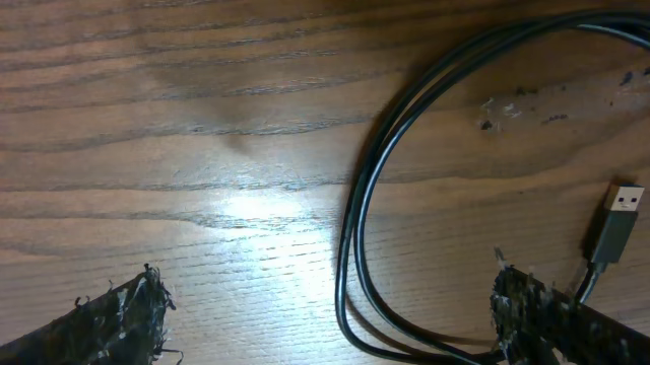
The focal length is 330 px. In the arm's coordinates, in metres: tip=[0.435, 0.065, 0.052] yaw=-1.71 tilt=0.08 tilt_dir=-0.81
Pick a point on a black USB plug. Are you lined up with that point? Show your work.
Black USB plug: at (610, 232)
Where the gripper would land: (315, 210)
Gap right in the image ≈ 0.138 m
Gap up in the image ≈ -0.010 m
Image right, in the arm's axes = (cos(yaw), sin(yaw)) = (cos(-1.71), sin(-1.71)) = (-0.139, -0.990)
Image up, in the arm's axes = (-sin(yaw), cos(yaw)) = (0.990, -0.139)
Move = gap right × image right + gap up × image up = 0.138 × (-0.139, -0.990) + (-0.010) × (0.990, -0.139) = (-0.029, -0.135) m
Goal = tip + move = (0.435, 0.065) + (-0.029, -0.135) = (0.406, -0.070) m
Length of the move = √((-0.029)² + (-0.135)²) = 0.138 m
Lined up (within 0.02 m)? 0.138 ≥ 0.02, so no
